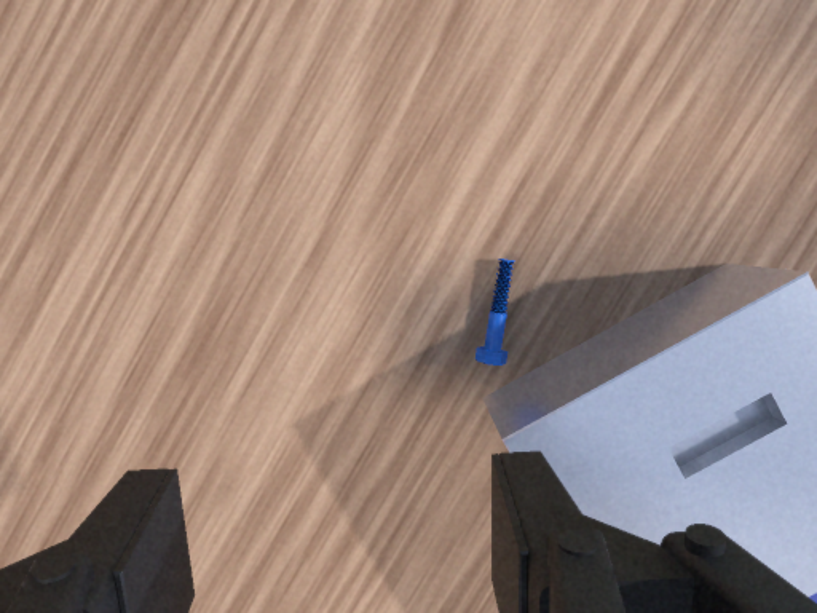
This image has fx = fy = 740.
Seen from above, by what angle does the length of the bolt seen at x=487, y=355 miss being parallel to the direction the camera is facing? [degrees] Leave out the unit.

12

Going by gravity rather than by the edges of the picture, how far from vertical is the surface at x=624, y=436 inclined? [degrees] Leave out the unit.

90

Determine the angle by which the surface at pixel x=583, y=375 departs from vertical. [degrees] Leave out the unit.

0

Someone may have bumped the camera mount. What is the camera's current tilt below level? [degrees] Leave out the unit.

84

